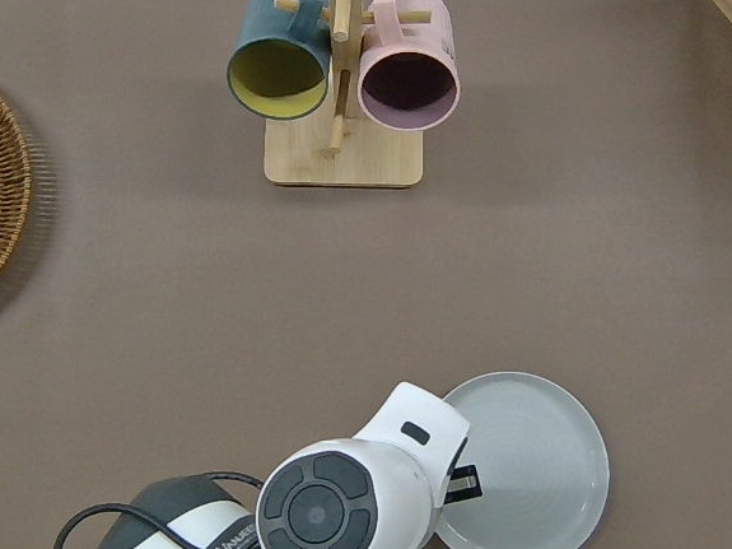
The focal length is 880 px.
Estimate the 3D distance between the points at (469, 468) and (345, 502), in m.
0.268
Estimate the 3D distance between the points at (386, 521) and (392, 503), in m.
0.014
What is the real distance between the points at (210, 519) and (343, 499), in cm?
11.2
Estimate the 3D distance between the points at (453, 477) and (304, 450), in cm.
26.3
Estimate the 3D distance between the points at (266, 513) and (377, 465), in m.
0.070
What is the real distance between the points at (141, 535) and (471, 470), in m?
0.298
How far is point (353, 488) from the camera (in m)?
0.498
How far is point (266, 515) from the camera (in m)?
0.499
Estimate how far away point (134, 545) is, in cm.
54.2
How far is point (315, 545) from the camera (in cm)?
48.8
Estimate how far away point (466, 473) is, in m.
0.742
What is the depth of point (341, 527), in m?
0.489
